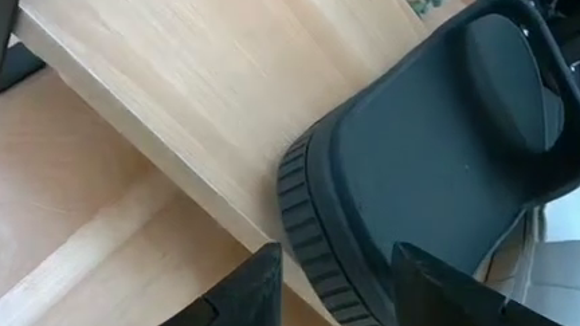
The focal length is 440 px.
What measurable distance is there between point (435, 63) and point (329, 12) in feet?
0.204

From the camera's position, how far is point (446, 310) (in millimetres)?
70

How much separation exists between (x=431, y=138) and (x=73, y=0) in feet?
0.425

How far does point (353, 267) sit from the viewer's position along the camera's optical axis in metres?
0.121

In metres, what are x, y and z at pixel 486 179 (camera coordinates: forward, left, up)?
(0.185, -0.084, -0.007)

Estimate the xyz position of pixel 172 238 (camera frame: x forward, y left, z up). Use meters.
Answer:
(0.163, 0.044, -0.029)

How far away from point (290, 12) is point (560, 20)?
47.9cm

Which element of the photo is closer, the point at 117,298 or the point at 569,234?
the point at 117,298

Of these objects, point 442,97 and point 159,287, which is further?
point 442,97

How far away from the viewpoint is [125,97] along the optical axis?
125mm

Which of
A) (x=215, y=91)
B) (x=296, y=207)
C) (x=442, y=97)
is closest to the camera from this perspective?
(x=296, y=207)

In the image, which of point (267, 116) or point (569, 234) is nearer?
point (267, 116)

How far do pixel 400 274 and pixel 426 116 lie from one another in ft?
0.323

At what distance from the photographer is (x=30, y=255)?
130mm

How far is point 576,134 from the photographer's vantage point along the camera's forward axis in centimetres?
19.3

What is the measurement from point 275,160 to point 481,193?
8.8 cm

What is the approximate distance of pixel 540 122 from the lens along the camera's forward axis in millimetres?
203

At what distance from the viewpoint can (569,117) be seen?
0.196 m

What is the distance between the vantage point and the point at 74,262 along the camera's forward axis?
0.138m

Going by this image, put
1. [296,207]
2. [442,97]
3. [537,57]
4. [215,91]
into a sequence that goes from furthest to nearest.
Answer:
[537,57] → [442,97] → [215,91] → [296,207]

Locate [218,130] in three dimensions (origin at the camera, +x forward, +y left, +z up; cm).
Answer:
(14.5, 2.4, 1.1)

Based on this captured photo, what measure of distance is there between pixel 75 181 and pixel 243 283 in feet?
0.317

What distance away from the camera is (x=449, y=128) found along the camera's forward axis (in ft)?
0.580
